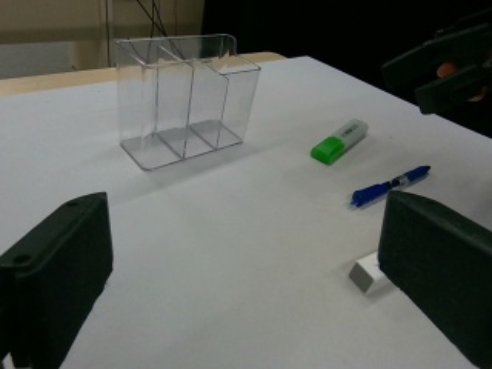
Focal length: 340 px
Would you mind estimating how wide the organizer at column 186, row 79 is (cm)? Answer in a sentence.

Width-wise, the organizer at column 186, row 79 comes in at 13.2 cm.

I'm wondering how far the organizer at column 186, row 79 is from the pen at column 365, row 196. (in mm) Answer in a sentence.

As the crow flies, the pen at column 365, row 196 to the organizer at column 186, row 79 is 199 mm.

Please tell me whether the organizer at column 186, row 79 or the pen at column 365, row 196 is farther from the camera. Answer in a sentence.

Looking at the organizer at column 186, row 79 and the pen at column 365, row 196, the one further back is the pen.

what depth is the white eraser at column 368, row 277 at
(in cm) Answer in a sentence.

The distance between the lens and the white eraser at column 368, row 277 is 23.1 cm.

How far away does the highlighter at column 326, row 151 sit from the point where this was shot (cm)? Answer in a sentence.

The distance from the camera to the highlighter at column 326, row 151 is 37.0 cm.

